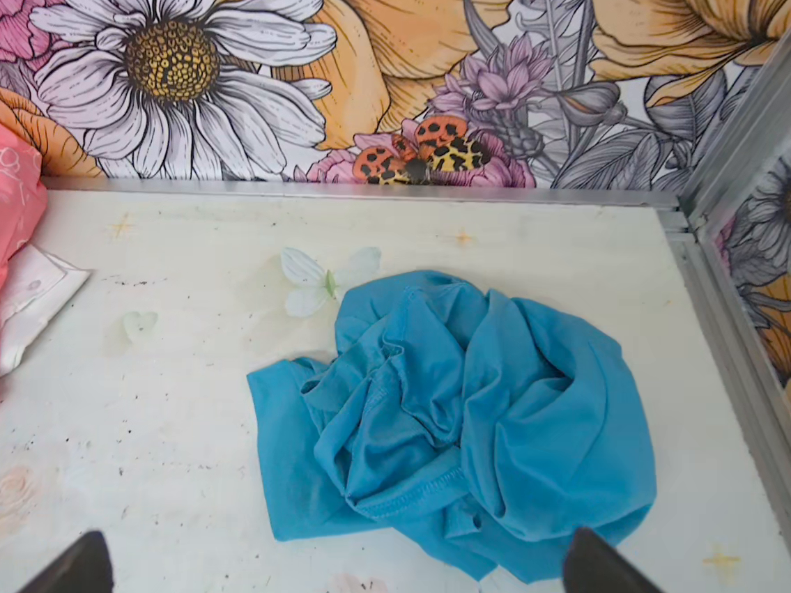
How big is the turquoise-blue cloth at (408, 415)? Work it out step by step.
Actual size ≈ 29.4 cm
Endpoints: (249, 384), (654, 465)
Size in the image = √((654 − 249)² + (465 − 384)²) = 413 px
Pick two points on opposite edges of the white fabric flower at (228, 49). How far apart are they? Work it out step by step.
Actual size ≈ 27.4 cm
Endpoints: (64, 49), (331, 49)
Size in the image = 331 − 64 = 267 px
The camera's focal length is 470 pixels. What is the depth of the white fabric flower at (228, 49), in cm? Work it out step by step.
Distance = focal length × actual size ÷ size in the image = 470 × 27.4 ÷ 267 = 48.2 cm
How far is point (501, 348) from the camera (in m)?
0.317
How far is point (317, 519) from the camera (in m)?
0.326
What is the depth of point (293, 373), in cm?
39.1
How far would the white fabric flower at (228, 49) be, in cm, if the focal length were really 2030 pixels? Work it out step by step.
Distance = focal length × actual size ÷ size in the image = 2030 × 27.4 ÷ 267 = 208.3 cm
